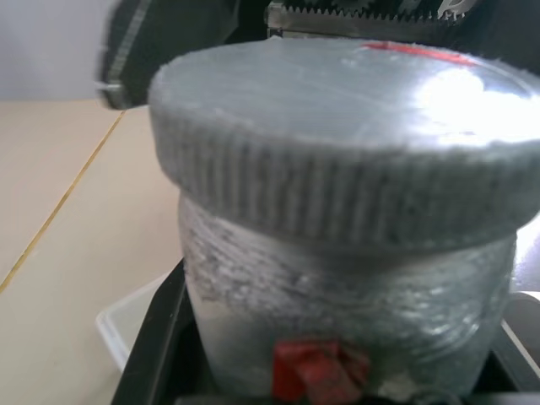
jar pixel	(346, 312)
